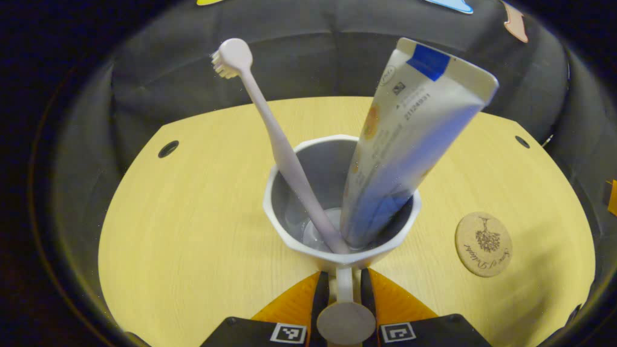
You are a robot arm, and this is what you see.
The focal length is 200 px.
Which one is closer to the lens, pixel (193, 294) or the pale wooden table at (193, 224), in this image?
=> Pixel (193, 294)
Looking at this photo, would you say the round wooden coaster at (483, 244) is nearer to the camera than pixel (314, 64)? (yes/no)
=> Yes
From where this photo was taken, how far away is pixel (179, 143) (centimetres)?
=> ~38.2cm
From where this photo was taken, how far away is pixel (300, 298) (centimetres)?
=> ~9.2cm
